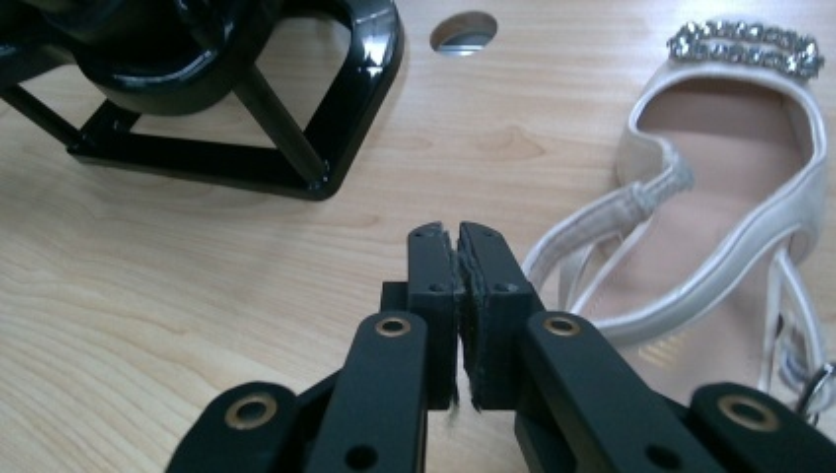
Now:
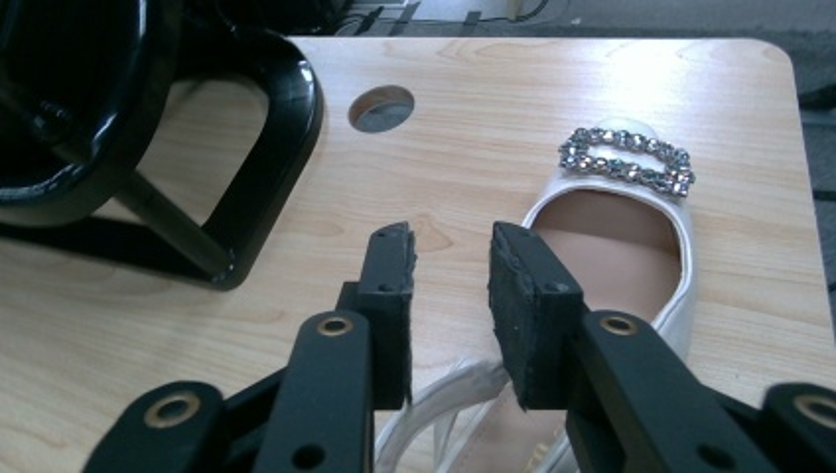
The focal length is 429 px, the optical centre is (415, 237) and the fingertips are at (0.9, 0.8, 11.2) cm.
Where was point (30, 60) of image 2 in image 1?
out of view
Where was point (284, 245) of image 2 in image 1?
[374, 159]
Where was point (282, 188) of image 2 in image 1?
[370, 107]
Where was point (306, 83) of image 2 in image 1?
[386, 14]
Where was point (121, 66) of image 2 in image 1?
out of view
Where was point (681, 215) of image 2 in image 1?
[810, 95]
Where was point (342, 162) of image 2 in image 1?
[426, 84]
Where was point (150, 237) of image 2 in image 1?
[247, 153]
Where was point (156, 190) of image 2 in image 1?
[270, 88]
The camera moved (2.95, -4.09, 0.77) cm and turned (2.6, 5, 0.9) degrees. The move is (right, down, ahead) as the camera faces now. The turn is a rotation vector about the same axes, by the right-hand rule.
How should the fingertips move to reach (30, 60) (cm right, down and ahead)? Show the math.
Same point in image 1: out of view, so can't triangulate
Estimated depth: about 15.8 cm
Right of the camera = (x - centre x) * depth / focal length = (30 - 415) * 15.8 / 429 = -14.2 cm
Down from the camera = (y - centre y) * depth / focal length = (60 - 237) * 15.8 / 429 = -6.5 cm
Offset = (right, down, depth) - fingertips = (-14.2, -6.5, 15.8) - (0.9, 0.8, 11.2) = (-15.1, -7.3, 4.6) cm
If I closed now, would that point be between the fingertips? no
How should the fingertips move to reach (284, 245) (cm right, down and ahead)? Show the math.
Same point in image 1: (374, 159)
Lens distortion: small
With the camera's turn undone = (374, 159) rotated by (-2.6, -5, -0.9) degrees = (335, 179)
Shift in y = 179 - 245 = -66 px
Pixels from centre = 179 - 237 = -58 px
Depth = (focal length * move down - pixels from centre * move ahead) / shift = (429 * (-4.09) - (-58) * 0.77) / (-66) = (-1754.61 - (-44.66)) / (-66) = -1709.95 / (-66) = 25.9 cm
Right of the camera = (x - centre x) * depth / focal length = (284 - 415) * 25.9 / 429 = -7.9 cm
Down from the camera = (y - centre y) * depth / focal length = (245 - 237) * 25.9 / 429 = 0.5 cm
Offset = (right, down, depth) - fingertips = (-7.9, 0.5, 25.9) - (0.9, 0.8, 11.2) = (-8.8, -0.3, 14.7) cm
If I closed now, would that point be between the fingertips? no
